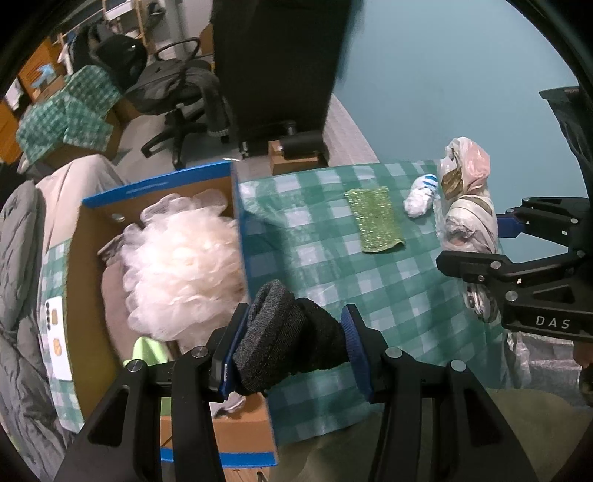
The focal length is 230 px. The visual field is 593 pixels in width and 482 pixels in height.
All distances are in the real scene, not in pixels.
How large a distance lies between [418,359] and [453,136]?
493mm

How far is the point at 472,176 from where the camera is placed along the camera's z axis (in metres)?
0.12

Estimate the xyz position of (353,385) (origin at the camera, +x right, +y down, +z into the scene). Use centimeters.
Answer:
(7.7, 17.9, 25.6)

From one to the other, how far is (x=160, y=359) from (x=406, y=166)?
514 mm

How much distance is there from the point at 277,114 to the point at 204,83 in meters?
0.40

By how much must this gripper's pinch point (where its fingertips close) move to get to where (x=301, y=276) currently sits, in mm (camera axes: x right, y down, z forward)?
(8, 1, 173)

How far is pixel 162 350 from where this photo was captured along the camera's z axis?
0.738 ft

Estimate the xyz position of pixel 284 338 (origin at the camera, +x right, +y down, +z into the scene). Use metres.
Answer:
(-0.004, 0.036, 0.088)

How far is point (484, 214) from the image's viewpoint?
4.26 inches

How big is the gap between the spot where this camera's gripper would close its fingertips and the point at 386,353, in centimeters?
6.6

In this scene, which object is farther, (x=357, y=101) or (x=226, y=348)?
(x=357, y=101)

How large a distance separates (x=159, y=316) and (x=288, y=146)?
104.6 cm

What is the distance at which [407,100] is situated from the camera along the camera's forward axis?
494mm

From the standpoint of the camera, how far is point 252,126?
993 millimetres

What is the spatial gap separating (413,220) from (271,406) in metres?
0.36

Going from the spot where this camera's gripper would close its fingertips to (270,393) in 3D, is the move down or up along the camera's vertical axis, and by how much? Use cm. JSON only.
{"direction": "down", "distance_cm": 14.7}

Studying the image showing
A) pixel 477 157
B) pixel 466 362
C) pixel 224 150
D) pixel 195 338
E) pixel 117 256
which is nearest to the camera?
pixel 477 157

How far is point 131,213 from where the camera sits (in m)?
0.26

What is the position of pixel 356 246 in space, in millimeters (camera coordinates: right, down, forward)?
(90, -6, 324)

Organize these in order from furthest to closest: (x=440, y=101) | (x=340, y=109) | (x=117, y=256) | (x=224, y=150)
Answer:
1. (x=224, y=150)
2. (x=340, y=109)
3. (x=440, y=101)
4. (x=117, y=256)

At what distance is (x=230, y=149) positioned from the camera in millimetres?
1239

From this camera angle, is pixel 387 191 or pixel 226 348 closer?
pixel 226 348

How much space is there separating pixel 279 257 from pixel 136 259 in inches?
7.26

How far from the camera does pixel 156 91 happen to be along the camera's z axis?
0.71 m

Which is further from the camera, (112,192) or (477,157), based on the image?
(112,192)

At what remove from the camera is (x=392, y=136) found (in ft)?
2.07

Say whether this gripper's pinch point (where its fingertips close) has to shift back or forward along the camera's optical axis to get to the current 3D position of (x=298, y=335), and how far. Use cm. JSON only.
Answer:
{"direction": "back", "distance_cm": 3.9}
